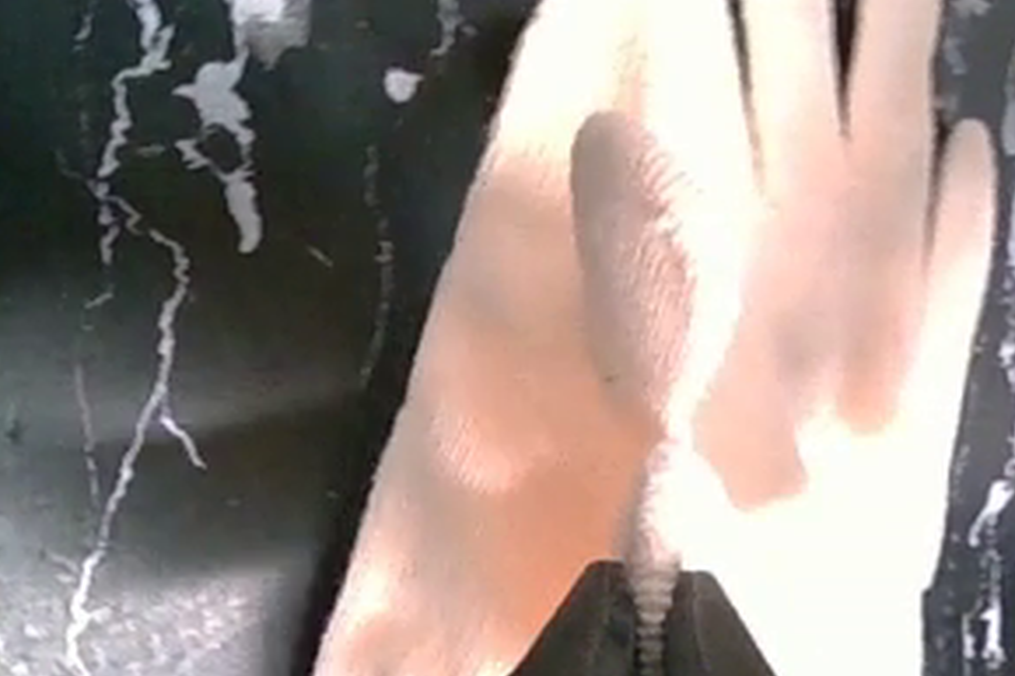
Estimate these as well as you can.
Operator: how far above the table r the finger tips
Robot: The tips are 8.2 cm up.
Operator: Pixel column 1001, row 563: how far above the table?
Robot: Its height is 0.0 cm.
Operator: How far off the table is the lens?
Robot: It's 17.9 cm up.
